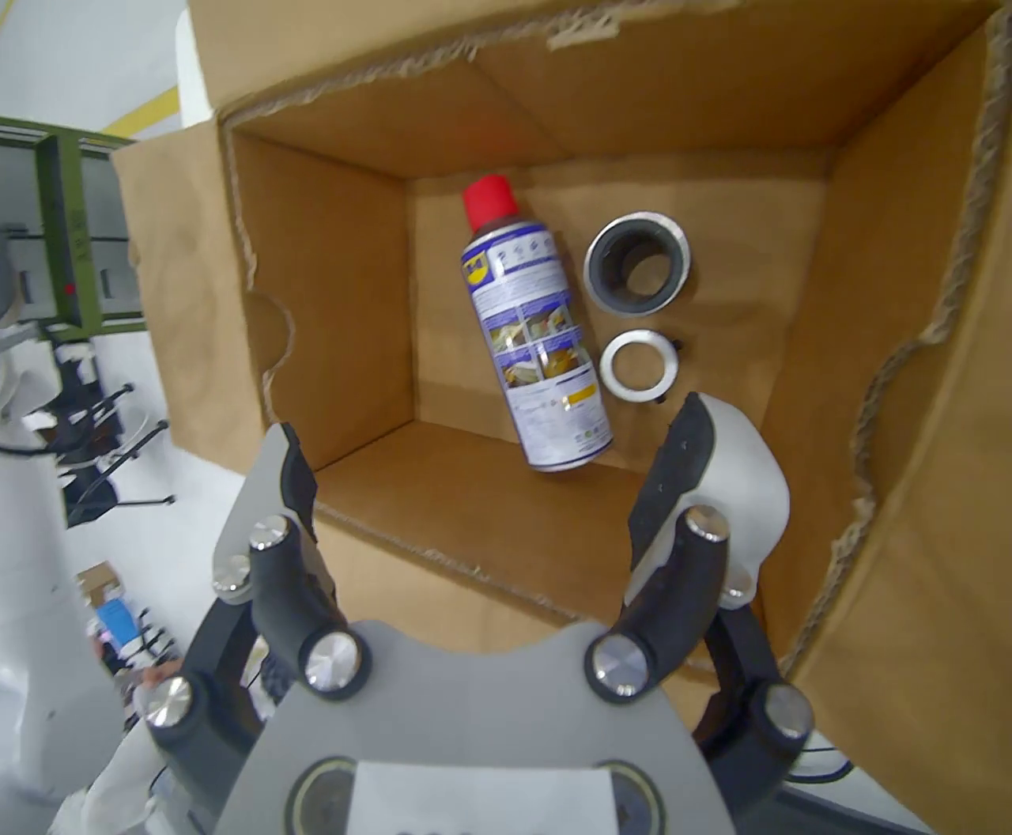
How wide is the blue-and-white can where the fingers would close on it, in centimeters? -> 6.1
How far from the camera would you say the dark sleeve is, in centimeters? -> 24.8
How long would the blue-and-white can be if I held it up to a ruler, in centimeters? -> 19.7
